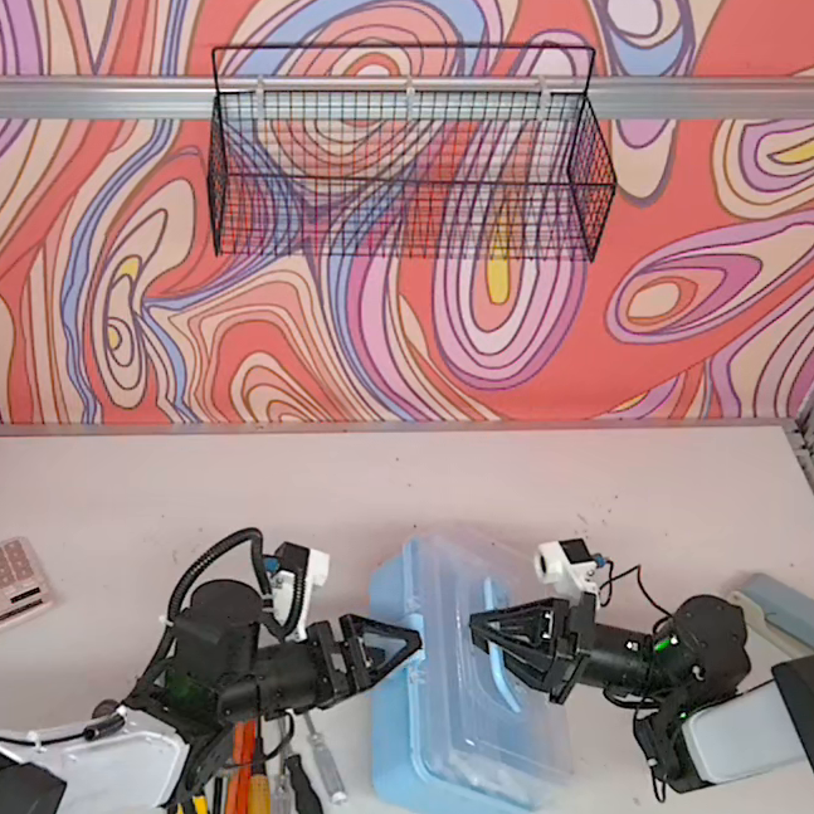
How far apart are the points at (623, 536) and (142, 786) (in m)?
0.713
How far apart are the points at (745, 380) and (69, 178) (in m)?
0.896
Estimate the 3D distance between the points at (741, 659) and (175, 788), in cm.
44.8
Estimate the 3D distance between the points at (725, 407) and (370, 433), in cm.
49.3
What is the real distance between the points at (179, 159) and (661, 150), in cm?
52.3
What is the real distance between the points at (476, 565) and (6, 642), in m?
0.509
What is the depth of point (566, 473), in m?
1.199
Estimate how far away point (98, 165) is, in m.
1.000
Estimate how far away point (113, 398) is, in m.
1.245
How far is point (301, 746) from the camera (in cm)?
94.6
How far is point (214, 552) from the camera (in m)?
0.692
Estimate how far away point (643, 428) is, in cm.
127.5
